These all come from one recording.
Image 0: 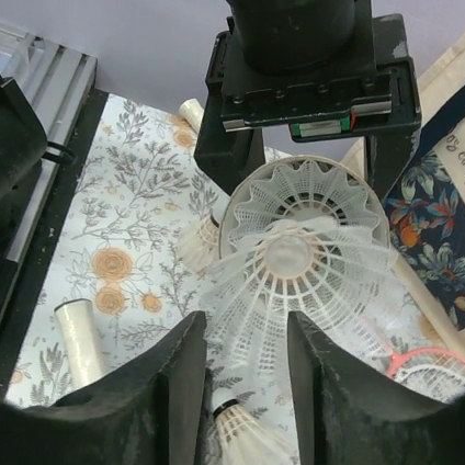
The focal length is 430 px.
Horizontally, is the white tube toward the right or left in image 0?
left
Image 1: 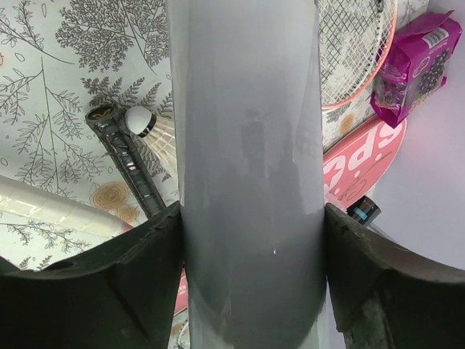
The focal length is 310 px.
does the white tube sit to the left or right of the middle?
left
